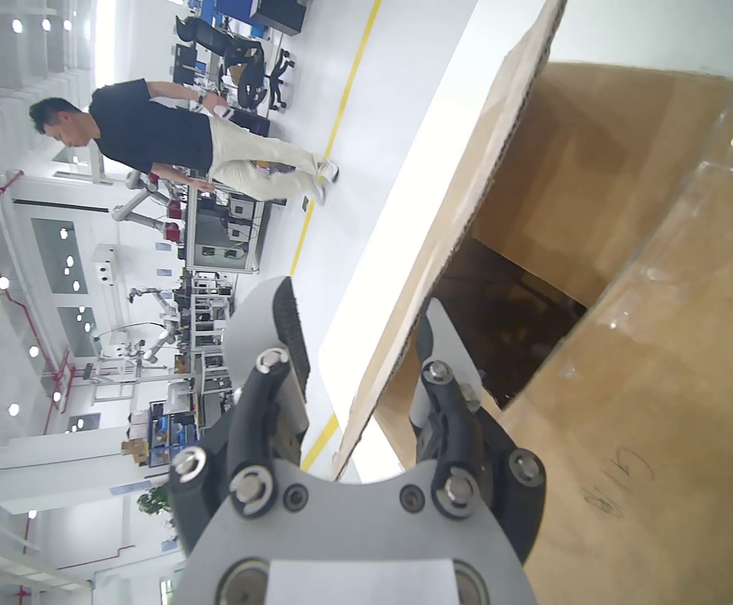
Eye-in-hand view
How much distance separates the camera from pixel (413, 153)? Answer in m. 0.464m.
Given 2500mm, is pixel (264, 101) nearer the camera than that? No.
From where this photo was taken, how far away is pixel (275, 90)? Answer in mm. 3041mm.
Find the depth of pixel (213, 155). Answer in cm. 160.4cm.
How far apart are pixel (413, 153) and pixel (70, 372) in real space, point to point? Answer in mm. 8610mm.
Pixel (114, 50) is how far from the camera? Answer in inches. 149.9in.
